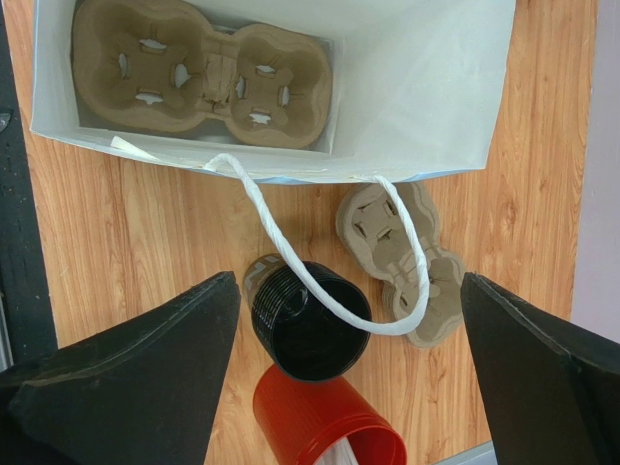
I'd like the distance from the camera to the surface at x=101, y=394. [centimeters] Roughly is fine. Looks like 7 cm.
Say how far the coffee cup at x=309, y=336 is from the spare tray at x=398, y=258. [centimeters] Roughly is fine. About 13 cm apart.
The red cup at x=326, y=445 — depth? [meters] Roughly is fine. It's about 0.38 m away.
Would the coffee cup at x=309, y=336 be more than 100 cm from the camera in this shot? no
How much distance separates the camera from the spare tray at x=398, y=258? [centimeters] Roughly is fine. Around 48 cm.
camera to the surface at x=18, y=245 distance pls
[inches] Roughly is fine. I'd say 16 in.
